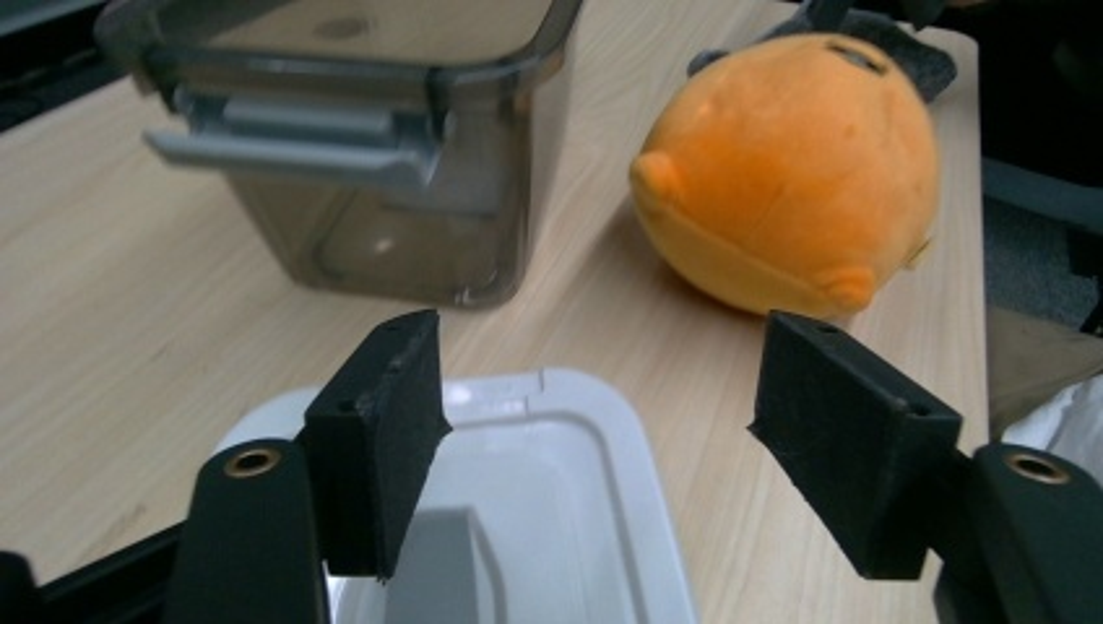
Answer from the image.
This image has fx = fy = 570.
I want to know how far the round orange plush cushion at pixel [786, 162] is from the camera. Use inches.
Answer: 8 in
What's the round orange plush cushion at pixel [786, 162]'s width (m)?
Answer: 0.12 m
